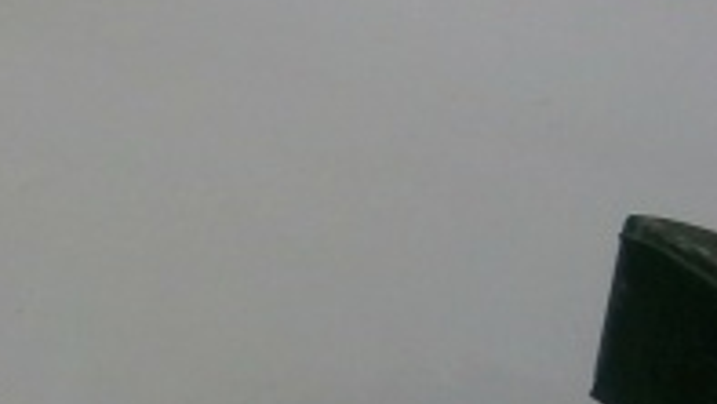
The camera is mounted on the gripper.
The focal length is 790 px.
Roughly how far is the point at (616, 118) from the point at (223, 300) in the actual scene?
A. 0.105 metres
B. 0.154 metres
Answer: B. 0.154 metres
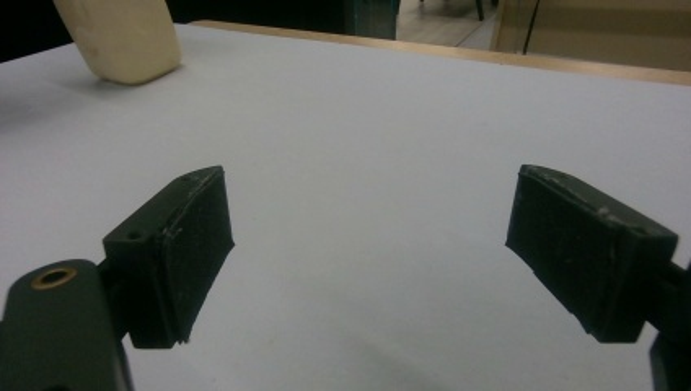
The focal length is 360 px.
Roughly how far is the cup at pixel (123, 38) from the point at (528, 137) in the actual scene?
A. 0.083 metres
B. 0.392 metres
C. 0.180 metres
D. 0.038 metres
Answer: B. 0.392 metres
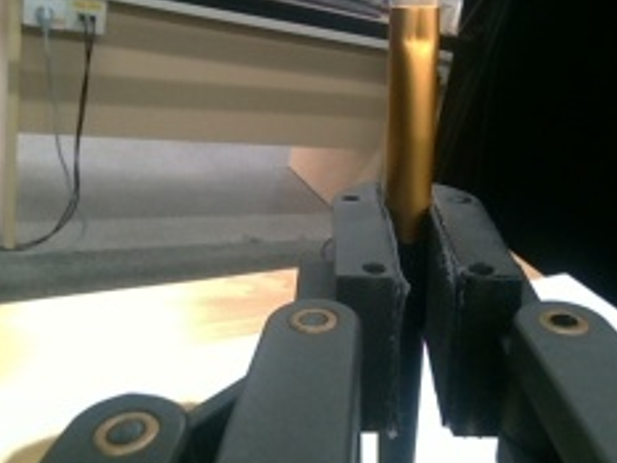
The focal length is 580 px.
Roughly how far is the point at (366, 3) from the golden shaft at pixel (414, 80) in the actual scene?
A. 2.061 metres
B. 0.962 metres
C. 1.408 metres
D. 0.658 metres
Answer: A. 2.061 metres
